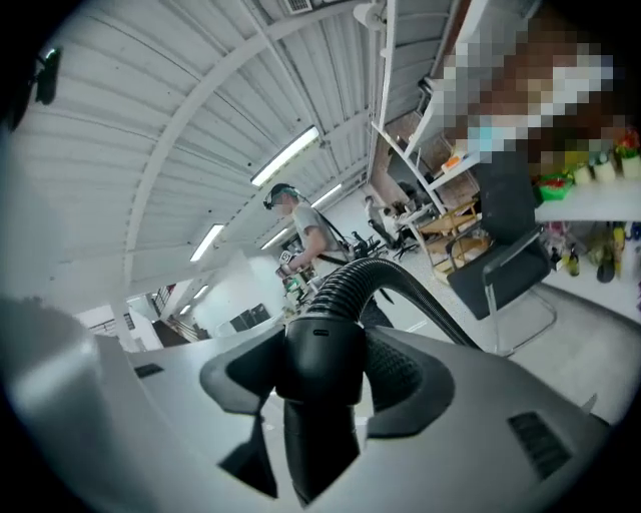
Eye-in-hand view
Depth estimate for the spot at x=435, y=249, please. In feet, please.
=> 4.5 feet
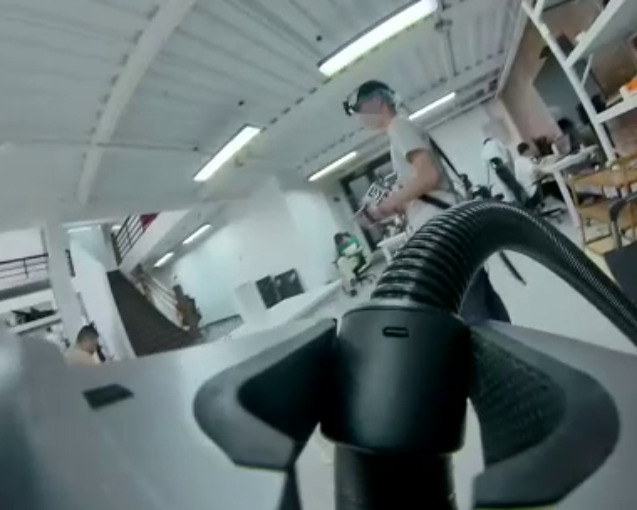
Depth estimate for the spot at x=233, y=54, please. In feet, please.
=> 6.4 feet
